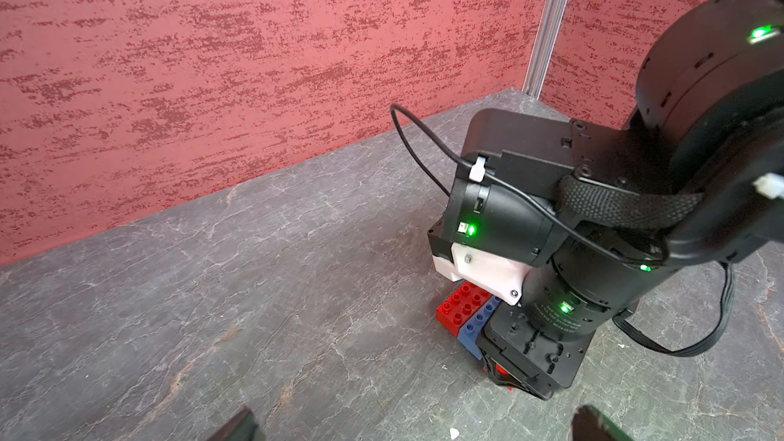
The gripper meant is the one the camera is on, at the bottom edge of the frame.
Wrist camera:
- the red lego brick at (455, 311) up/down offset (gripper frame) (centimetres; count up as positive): -12.8
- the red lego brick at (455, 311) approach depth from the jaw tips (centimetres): 21.3
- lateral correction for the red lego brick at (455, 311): right
